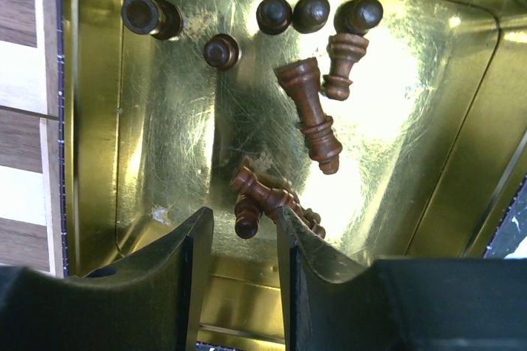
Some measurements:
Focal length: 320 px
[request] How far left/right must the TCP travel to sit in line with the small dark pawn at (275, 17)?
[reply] Right by 1.4 centimeters.
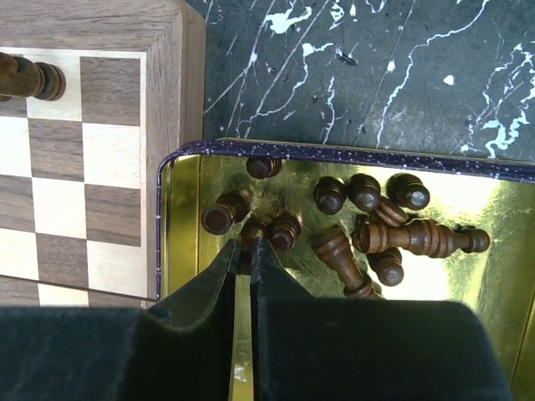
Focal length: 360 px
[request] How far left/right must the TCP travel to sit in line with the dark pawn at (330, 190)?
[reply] Right by 3.6 centimeters.
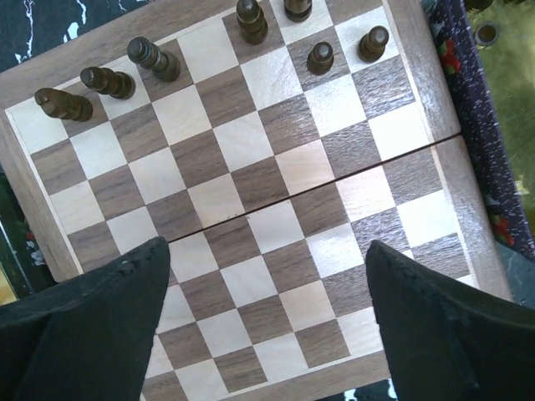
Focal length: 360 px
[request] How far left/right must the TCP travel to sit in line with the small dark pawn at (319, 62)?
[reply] Right by 2.8 centimeters.
